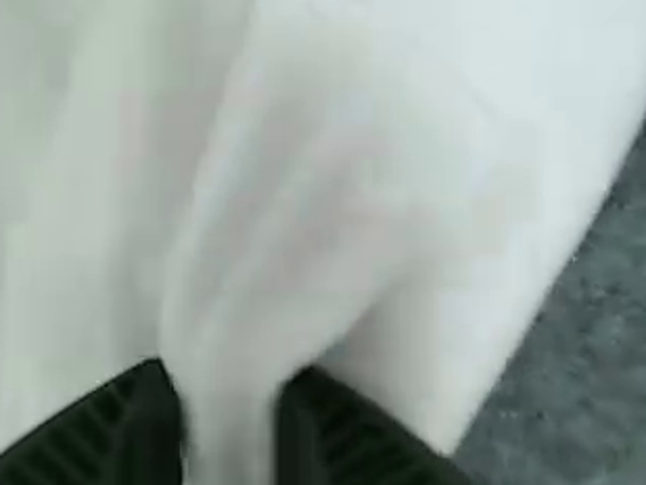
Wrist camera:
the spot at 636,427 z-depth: 6 inches
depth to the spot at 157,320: 5 inches
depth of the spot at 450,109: 5 inches
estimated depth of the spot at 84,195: 5 inches
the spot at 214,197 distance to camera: 5 inches
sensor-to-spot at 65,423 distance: 5 inches
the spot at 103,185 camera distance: 5 inches
